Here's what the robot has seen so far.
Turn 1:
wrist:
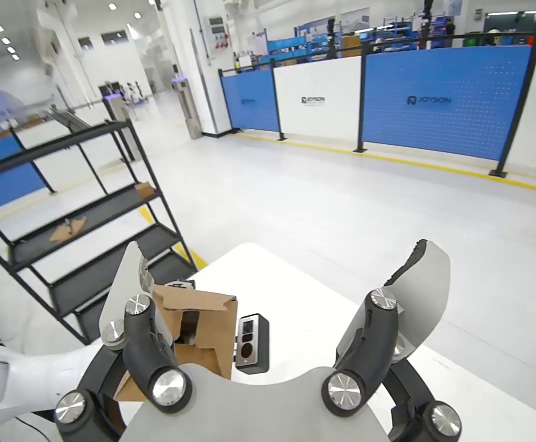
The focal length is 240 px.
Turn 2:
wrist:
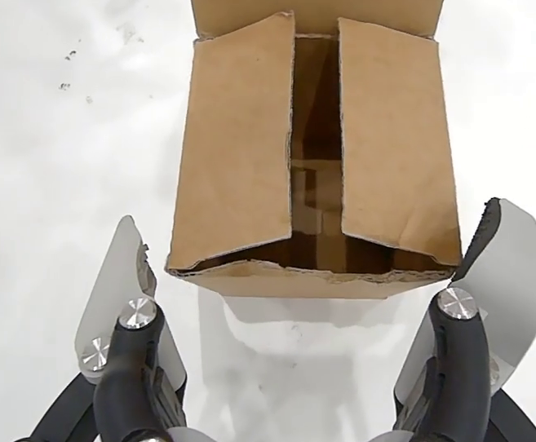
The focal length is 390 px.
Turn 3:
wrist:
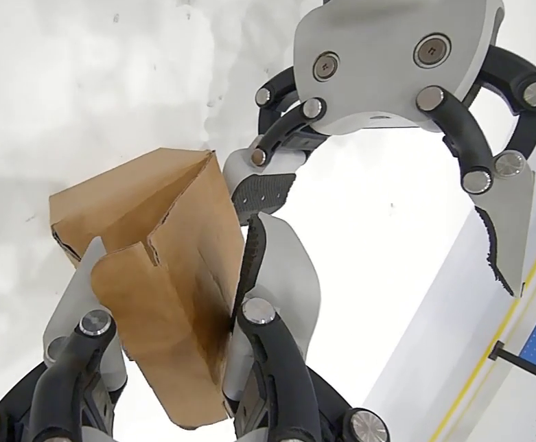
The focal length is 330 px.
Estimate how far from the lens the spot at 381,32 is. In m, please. About 0.14 metres
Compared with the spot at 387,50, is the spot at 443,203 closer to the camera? No
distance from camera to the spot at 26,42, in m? About 0.16 metres
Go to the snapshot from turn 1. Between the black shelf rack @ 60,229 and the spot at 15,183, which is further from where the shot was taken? The spot at 15,183
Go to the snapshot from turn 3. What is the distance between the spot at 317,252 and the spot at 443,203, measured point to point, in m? About 0.18 metres
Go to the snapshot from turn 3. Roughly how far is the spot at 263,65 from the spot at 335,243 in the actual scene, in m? About 0.17 metres
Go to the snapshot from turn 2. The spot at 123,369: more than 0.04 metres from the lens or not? Yes
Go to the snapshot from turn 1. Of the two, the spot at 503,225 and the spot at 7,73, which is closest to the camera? The spot at 503,225
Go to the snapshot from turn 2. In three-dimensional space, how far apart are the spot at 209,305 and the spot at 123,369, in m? About 0.11 metres
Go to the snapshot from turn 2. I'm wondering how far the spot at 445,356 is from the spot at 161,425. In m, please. About 0.05 metres
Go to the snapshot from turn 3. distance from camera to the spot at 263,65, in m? About 0.25 metres
